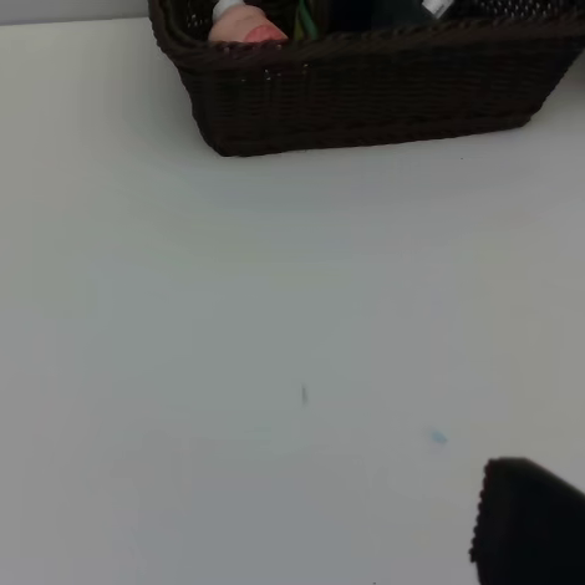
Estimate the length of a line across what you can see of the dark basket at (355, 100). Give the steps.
Physical span ~ 23.7 cm
Opposite edges: (181, 77), (560, 77)
Apparent span = 560 - 181 = 379 px
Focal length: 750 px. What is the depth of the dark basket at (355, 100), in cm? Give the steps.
Distance from the camera = focal length * physical span / apparent span = 750 * 23.7 / 379 = 46.9 cm
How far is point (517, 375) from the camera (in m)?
0.413
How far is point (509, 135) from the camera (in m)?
0.535
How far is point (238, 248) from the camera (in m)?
0.471
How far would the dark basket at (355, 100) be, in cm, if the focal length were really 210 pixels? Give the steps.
Distance from the camera = focal length * physical span / apparent span = 210 * 23.7 / 379 = 13.1 cm
